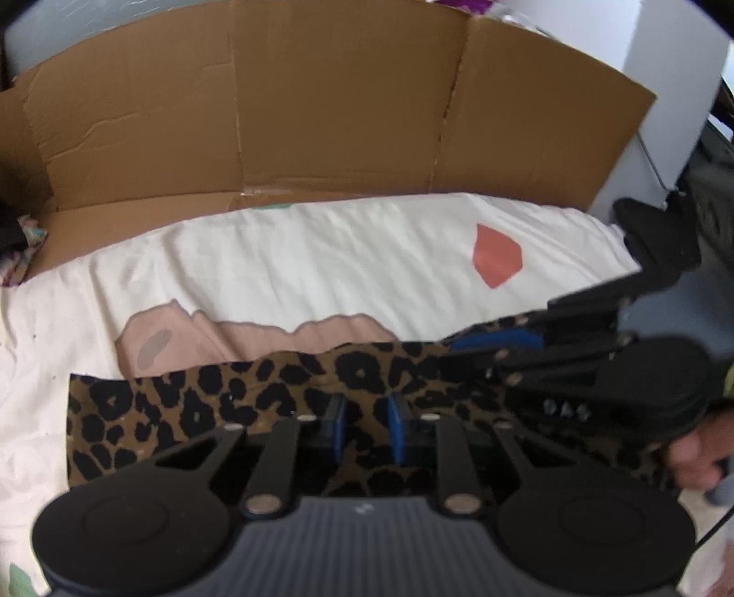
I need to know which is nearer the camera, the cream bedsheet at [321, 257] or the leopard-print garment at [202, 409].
leopard-print garment
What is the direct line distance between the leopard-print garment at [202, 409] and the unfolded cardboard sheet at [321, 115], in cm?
25.9
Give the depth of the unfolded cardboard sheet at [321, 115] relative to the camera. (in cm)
26.4
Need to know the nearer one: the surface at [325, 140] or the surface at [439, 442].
surface at [439, 442]
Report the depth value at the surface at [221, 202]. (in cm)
32.5
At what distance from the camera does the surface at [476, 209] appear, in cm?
32.0
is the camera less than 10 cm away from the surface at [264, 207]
no
